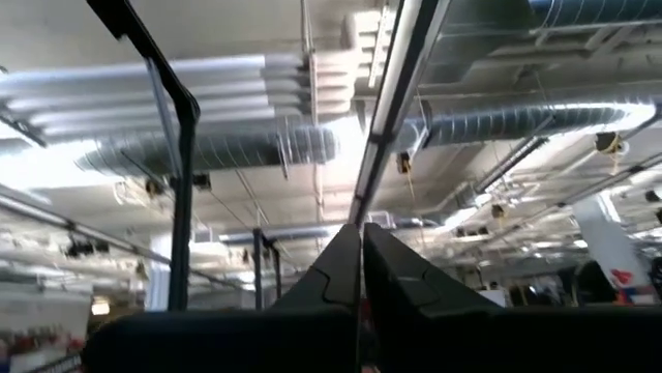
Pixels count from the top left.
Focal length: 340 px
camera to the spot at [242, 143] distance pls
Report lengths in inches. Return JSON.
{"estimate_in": 91.5}
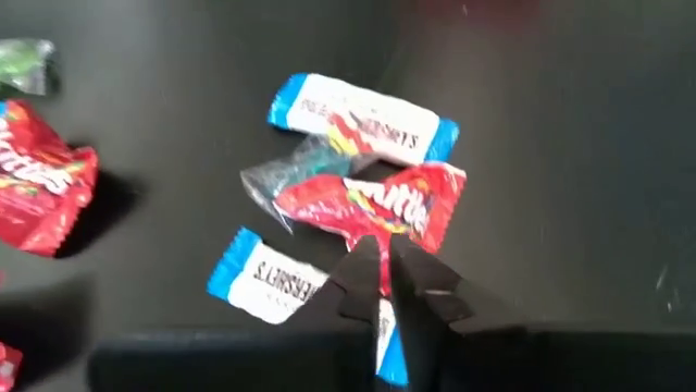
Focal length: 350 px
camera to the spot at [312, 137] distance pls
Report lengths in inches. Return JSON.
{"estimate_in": 7.0}
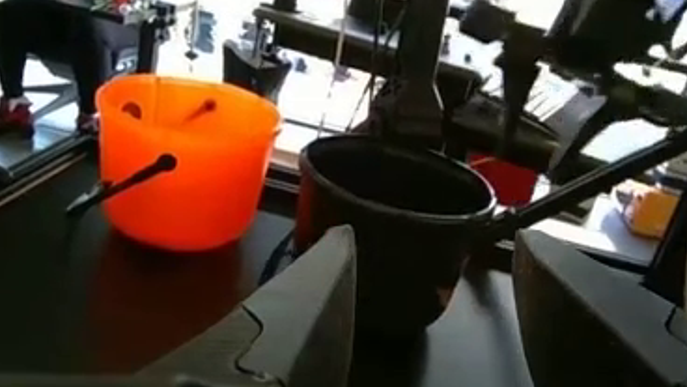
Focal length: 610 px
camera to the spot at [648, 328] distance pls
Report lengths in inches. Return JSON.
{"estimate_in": 2.6}
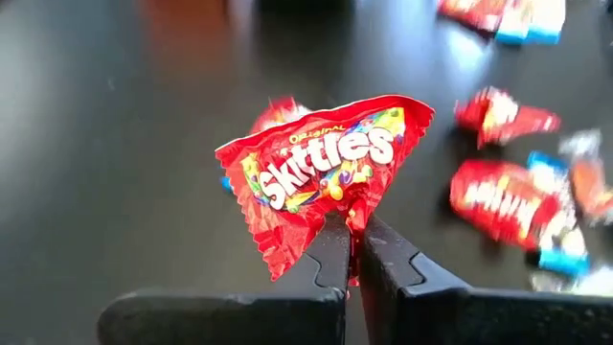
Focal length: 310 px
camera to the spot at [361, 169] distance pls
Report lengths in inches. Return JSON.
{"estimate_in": 3.9}
